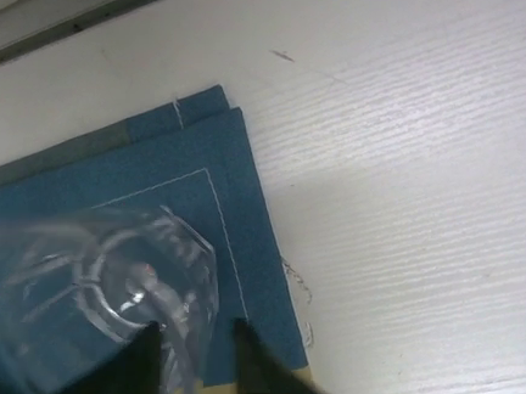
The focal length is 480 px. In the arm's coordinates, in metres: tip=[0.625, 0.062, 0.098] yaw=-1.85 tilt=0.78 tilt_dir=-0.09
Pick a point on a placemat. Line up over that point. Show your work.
Placemat: pixel (129, 173)
Spot straight below the gripper: (229, 297)
Offset right in the picture ≈ -0.042 m
Offset up in the picture ≈ 0.053 m
Picture right, in the arm's axes = (cos(yaw), sin(yaw)) = (cos(-1.85), sin(-1.85)) = (-0.276, -0.961)
Picture up, in the arm's axes = (-sin(yaw), cos(yaw)) = (0.961, -0.276)
Move = offset right · picture right + offset up · picture up = -0.042 · (-0.276, -0.961) + 0.053 · (0.961, -0.276) = (0.063, 0.026) m
New position = tip + move = (0.625, 0.062) + (0.063, 0.026) = (0.688, 0.088) m
Distance to move = √(0.063² + 0.026²) = 0.068 m
Lined up before moving (within 0.02 m)? 0.068 ≥ 0.02, so no
